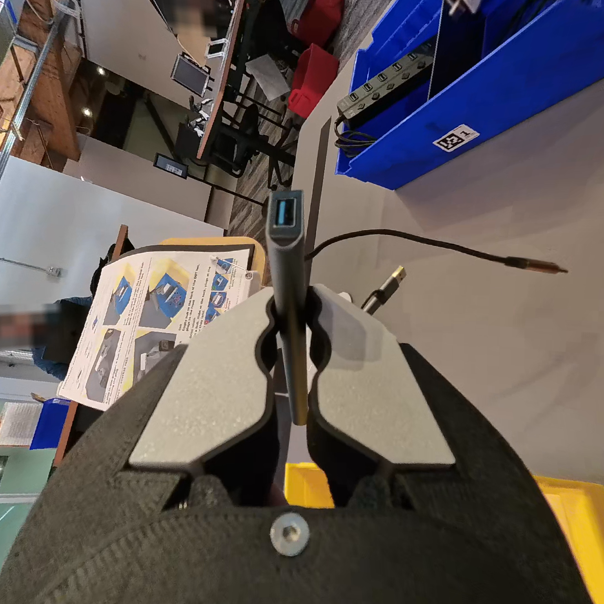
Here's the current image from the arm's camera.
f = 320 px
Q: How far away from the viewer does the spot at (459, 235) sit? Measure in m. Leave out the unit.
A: 0.380
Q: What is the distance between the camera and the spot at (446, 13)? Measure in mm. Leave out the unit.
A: 381
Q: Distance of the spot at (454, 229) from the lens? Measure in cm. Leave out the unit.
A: 38.9
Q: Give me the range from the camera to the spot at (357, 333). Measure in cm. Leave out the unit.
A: 9.9
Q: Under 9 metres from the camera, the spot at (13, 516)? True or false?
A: True.
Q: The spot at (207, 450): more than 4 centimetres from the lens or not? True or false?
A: True.
